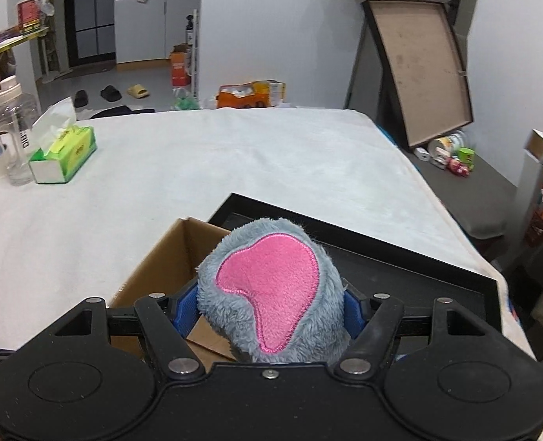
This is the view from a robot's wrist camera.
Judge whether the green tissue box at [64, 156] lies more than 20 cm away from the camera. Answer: Yep
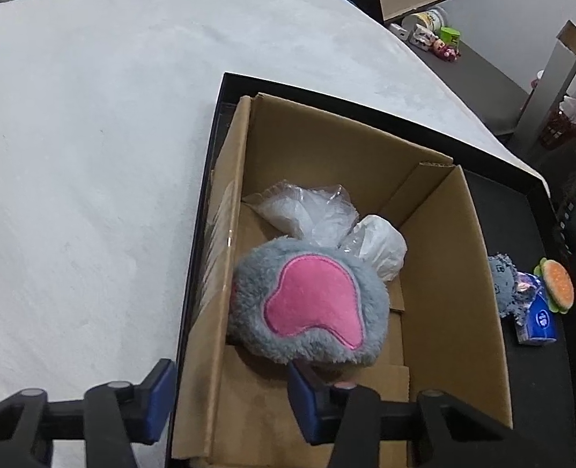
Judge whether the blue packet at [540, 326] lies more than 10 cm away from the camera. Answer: Yep
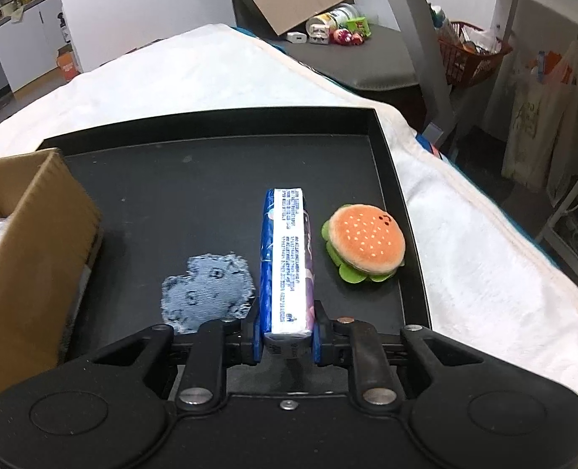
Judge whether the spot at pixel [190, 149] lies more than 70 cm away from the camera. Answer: Nope
